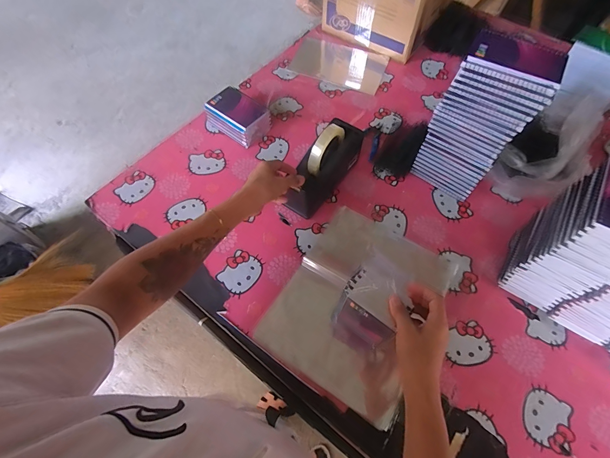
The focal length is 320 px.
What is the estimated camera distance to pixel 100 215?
2.243 feet

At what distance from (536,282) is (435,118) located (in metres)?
0.33

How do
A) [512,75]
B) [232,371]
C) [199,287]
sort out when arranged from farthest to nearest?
[232,371]
[199,287]
[512,75]

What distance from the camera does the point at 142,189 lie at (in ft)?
2.34

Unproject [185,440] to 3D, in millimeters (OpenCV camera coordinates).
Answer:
(-85, 150, 231)

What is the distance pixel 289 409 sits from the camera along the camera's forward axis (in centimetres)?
54.3

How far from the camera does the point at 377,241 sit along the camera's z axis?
658mm

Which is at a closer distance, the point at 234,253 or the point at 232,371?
the point at 234,253

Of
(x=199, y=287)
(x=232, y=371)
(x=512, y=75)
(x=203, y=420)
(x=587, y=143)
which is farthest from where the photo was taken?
(x=232, y=371)

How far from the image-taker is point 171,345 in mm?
1416

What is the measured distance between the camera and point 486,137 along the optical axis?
22.24 inches

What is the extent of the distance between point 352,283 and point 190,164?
48.9 centimetres

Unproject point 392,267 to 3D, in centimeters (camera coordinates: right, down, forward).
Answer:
(17.1, 7.4, 63.3)

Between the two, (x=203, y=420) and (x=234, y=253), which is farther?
(x=234, y=253)

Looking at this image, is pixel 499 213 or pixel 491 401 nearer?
pixel 491 401

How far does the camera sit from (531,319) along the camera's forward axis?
0.58 metres

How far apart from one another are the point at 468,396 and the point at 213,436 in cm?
44.3

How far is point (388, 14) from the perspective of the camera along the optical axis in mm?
861

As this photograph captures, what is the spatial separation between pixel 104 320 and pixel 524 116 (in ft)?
2.06

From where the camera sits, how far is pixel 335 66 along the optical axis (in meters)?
0.97

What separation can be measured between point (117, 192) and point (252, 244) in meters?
0.33

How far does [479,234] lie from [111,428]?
675mm

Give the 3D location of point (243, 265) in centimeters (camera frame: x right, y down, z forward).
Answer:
(-12.0, 6.9, 62.8)
